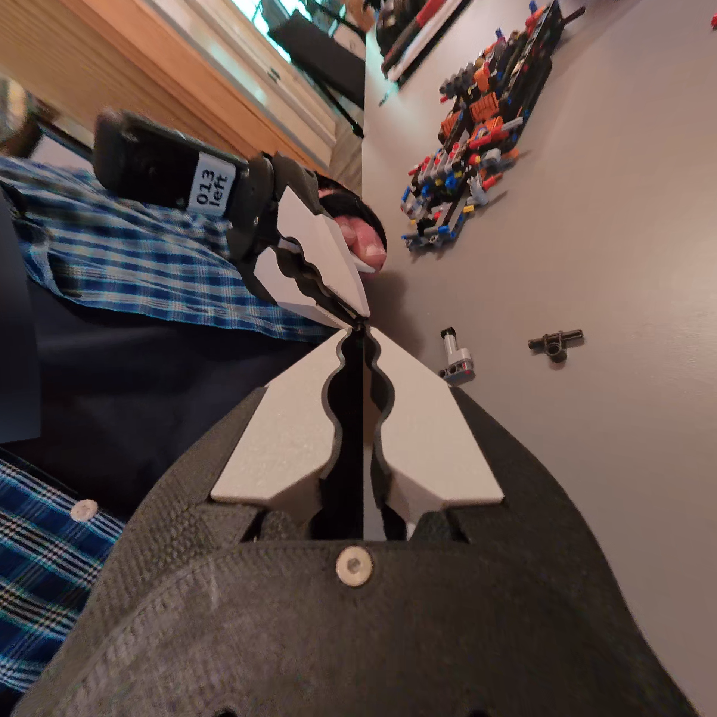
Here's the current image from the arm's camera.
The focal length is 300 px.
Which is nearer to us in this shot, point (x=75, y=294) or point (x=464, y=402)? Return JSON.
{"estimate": "point (x=464, y=402)"}
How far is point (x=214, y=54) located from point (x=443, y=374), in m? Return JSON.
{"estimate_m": 5.156}
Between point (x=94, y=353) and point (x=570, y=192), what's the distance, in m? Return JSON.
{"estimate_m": 0.325}
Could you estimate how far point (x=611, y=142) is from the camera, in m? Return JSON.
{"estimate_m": 0.181}
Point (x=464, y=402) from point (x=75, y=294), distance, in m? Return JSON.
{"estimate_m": 0.257}
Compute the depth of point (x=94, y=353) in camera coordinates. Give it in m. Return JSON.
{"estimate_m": 0.201}
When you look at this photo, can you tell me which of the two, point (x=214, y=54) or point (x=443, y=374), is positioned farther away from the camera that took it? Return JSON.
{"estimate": "point (x=214, y=54)"}
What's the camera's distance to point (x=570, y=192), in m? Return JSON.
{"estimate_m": 0.189}
